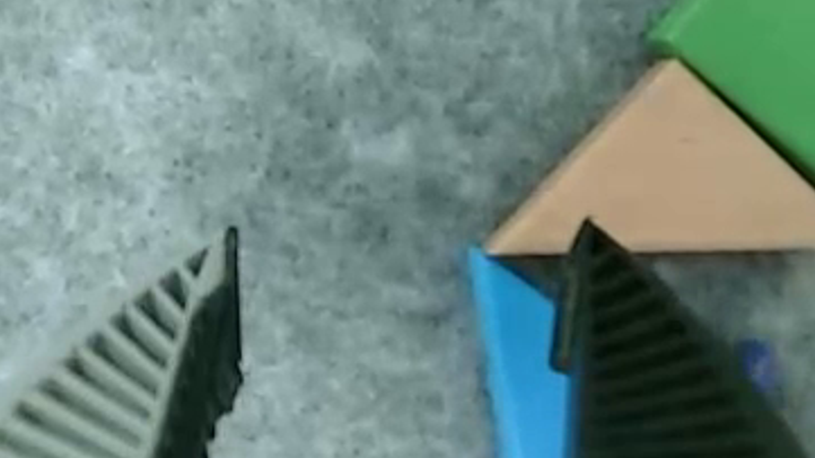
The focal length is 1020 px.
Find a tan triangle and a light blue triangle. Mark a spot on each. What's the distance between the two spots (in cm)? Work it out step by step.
Tan triangle: pixel (676, 186), depth ~ 12.7 cm
Light blue triangle: pixel (520, 438), depth ~ 13.2 cm
Gap across the image ~ 3.8 cm
Depth gap = 13.2 - 12.7 = 0.5 cm
Total distance = sqrt(gap across the image**2 + depth gap**2) = sqrt(3.8**2 + 0.5**2) = 3.8 cm
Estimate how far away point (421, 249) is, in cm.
13.7
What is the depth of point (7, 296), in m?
0.139
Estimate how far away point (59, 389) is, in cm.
9.2
